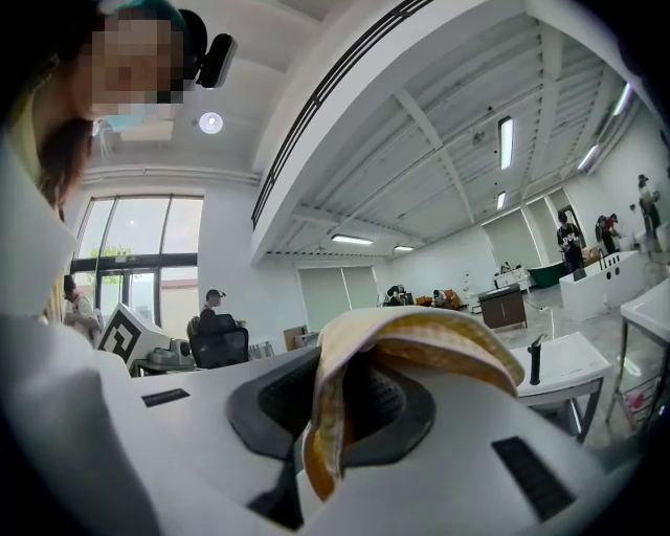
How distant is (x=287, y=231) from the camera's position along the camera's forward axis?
2962 millimetres

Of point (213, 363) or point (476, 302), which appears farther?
point (476, 302)

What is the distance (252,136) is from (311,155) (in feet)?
9.87

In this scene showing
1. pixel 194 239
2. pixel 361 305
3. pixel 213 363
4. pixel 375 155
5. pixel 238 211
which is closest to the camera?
pixel 213 363

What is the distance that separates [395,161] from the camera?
1.79 metres

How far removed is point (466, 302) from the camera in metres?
4.23

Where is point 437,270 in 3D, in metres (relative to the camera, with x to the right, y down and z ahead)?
(3.489, 0.077, 5.004)

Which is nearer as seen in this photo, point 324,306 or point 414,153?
point 414,153

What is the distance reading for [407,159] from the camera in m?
1.78

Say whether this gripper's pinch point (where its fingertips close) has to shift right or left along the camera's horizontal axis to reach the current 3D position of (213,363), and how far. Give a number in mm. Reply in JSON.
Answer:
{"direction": "left", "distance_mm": 1037}

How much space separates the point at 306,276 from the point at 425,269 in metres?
4.21

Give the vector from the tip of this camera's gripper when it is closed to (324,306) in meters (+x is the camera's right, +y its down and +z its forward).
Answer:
(-0.362, 0.999, 4.206)

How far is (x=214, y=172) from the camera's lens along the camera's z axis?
293.4 cm

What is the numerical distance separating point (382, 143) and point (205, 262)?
3755mm

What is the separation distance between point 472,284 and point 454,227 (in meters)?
1.88

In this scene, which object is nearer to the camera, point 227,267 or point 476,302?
point 227,267

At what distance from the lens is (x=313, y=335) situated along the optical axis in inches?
130.49

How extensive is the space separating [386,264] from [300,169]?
5.59m

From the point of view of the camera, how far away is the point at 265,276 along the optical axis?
350.3cm

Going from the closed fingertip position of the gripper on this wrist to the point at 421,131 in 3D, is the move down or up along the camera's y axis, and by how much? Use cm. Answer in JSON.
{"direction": "up", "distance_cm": 162.0}

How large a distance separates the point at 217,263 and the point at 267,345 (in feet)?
7.07

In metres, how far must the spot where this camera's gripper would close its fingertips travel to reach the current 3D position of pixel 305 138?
1.88

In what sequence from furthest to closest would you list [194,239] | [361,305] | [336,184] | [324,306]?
[361,305], [324,306], [194,239], [336,184]

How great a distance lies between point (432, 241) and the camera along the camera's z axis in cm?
508.2

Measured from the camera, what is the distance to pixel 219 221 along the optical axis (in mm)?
3105

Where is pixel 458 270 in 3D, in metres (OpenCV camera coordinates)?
(3.930, 0.072, 4.428)

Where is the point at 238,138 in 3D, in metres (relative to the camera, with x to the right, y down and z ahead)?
(-2.297, -3.011, 2.693)
